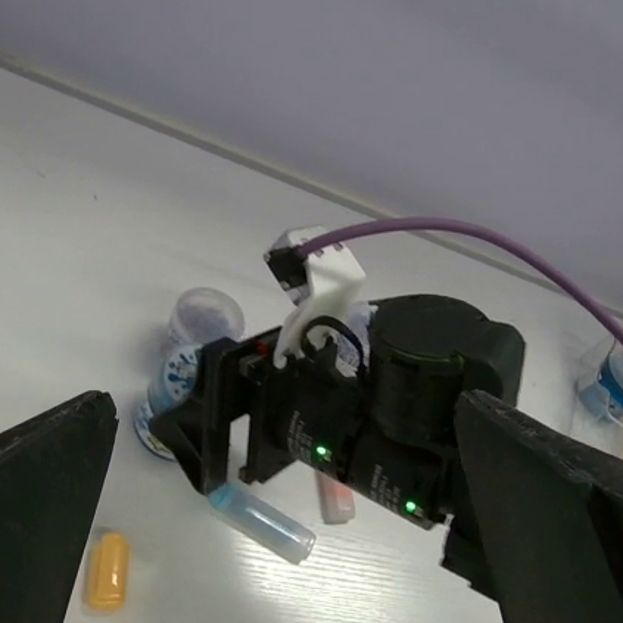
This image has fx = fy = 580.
### For the next grasp on the orange marker @ (106,579), shift left or shift right?
Left!

### What's the remaining forward stroke to the orange marker @ (106,579)? Use m.
Roughly 0.027 m ahead of the tips.

